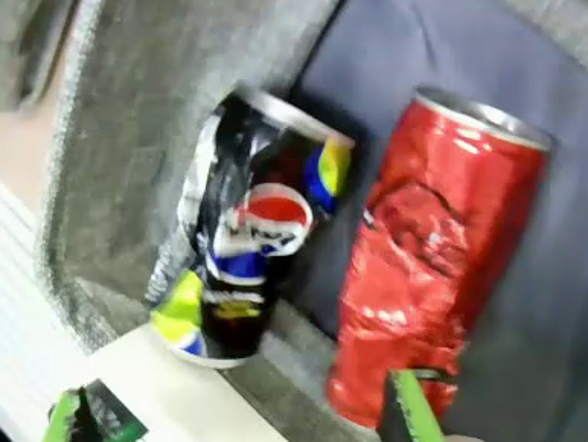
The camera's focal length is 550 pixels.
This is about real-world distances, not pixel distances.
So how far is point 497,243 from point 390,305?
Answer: 4.3cm
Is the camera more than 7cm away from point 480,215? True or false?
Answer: true
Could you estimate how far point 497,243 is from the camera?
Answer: 17.4cm
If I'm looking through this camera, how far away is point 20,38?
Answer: 26.1cm
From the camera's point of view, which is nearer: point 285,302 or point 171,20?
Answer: point 171,20
